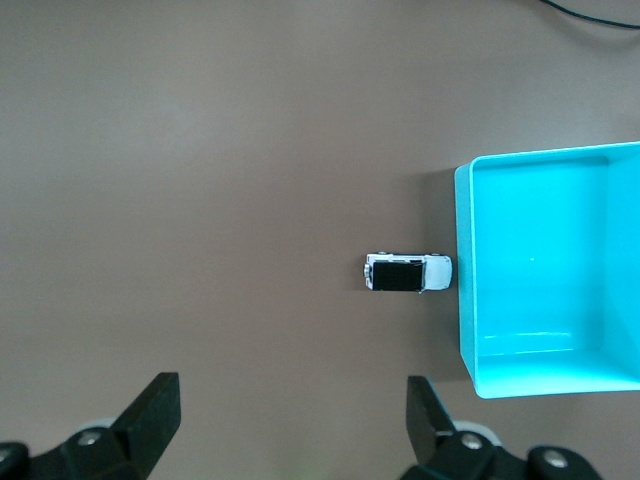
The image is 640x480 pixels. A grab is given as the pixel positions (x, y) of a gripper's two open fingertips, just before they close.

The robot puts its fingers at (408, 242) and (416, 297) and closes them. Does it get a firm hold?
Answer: Yes

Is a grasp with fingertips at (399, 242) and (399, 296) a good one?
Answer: Yes

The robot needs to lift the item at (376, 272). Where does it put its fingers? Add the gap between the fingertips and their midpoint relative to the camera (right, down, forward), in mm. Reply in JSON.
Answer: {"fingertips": [[404, 295], [408, 244]], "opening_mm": 78, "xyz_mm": [125, 42, 577]}

